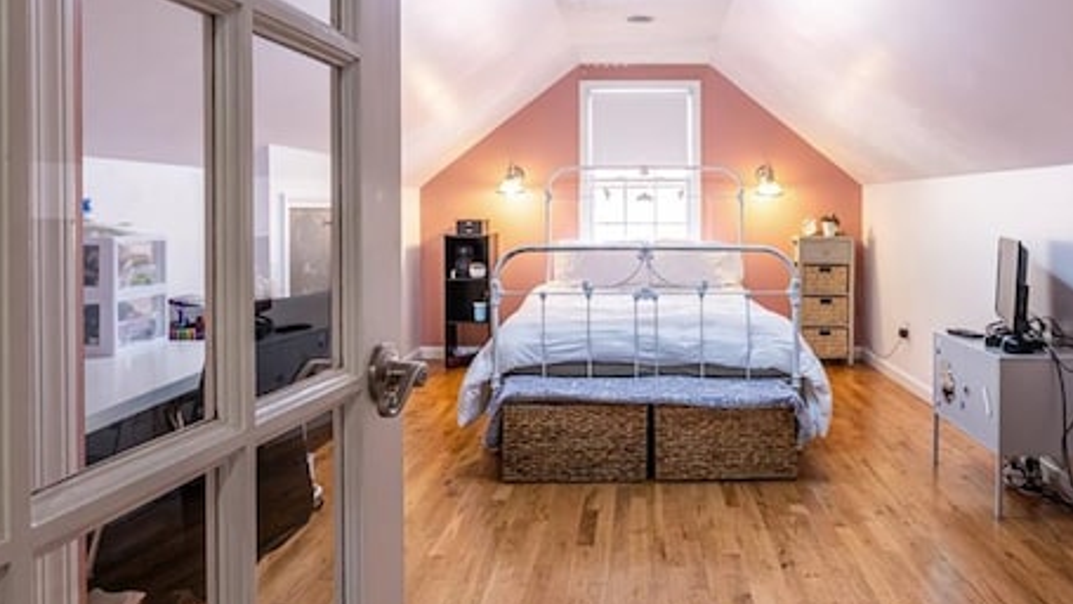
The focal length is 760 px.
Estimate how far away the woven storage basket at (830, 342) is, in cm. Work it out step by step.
Edge pixels: (803, 338), (852, 338)
Actual size ~ 34.5 cm
Apparent size = 852 - 803 = 49 px
Distance from the camera = focal length * actual size / apparent size = 760 * 34.5 / 49 = 535.1 cm
